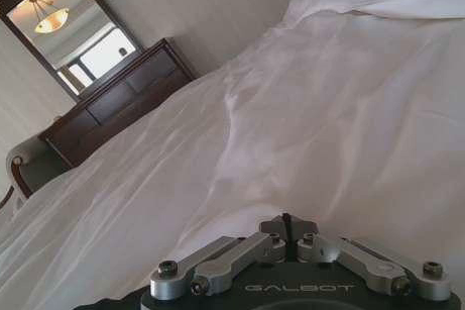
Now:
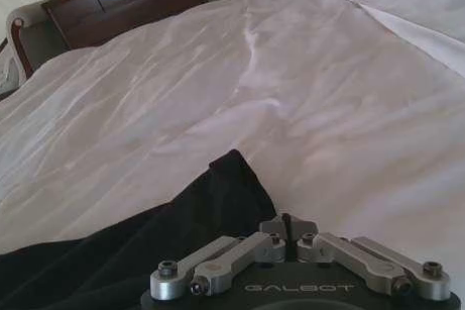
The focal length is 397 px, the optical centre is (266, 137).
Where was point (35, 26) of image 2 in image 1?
[37, 159]
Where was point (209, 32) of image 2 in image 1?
[186, 113]
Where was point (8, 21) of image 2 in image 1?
[7, 162]
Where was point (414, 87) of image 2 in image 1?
out of view
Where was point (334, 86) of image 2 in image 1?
[380, 138]
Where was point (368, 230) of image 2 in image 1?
out of view
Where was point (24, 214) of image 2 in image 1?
out of view
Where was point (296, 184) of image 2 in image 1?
out of view
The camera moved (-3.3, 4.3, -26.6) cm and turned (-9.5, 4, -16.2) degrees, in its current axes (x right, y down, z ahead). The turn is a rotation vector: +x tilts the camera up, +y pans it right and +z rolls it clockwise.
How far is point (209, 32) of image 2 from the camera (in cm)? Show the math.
In image 1: (186, 113)
Lens distortion: small
With the camera's turn undone = (186, 113) rotated by (9.5, -4, 16.2) degrees = (174, 19)
Disparity in x = 174 - 209 = -35 px
Pixels from centre = 174 - 266 = -92 px
Depth = (focal length × move right - pixels from centre × move ahead) / disparity = (397 × (-3.3) - (-92) × (-26.6)) / (-35) = (-1310.1 - 2447.2) / (-35) = -3757.3 / (-35) = 107.4 cm
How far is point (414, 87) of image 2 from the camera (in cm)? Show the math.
In image 1: out of view, so can't triangulate
Depth ≈ 42.7 cm
